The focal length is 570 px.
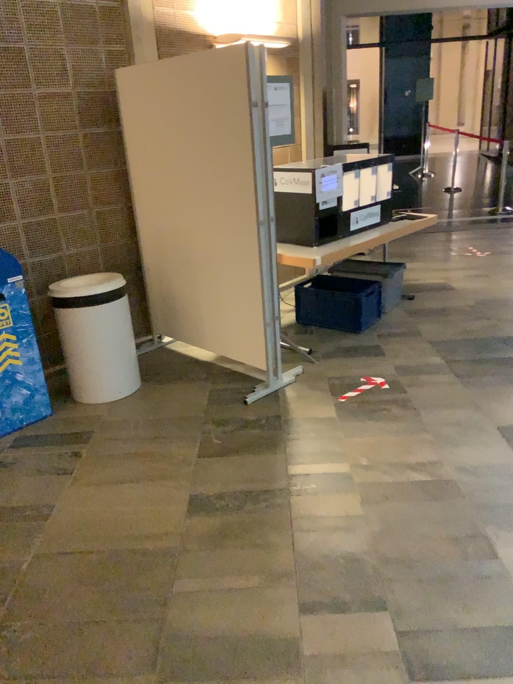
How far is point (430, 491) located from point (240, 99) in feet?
7.02

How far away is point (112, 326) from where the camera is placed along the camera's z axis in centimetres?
342

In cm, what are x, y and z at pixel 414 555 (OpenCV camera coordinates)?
(60, 83, 212)

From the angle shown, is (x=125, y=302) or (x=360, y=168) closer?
(x=125, y=302)

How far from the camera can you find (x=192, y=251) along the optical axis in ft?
11.9

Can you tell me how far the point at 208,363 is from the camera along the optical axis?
396 cm

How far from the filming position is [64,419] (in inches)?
132

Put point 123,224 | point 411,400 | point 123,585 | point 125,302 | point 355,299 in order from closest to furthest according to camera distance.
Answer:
point 123,585
point 411,400
point 125,302
point 123,224
point 355,299

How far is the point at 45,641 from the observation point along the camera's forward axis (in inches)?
74.4

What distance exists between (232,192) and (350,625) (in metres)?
2.26

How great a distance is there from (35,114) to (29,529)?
2470 millimetres

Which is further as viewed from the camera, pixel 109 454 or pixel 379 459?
pixel 109 454

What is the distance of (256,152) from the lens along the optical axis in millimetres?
3059

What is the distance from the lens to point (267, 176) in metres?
3.18

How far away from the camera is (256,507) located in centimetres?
246

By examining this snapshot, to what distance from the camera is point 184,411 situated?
3.35 metres

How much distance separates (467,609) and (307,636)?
0.54 metres

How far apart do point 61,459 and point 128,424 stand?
0.44 m

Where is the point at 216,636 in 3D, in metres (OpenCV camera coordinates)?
(-0.13, 0.99, 1.86)

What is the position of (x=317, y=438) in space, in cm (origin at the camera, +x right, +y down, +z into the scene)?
(33, 54, 296)

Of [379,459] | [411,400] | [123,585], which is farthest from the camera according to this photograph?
[411,400]

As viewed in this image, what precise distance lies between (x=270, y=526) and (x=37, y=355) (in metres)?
1.83

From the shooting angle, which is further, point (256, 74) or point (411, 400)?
point (411, 400)
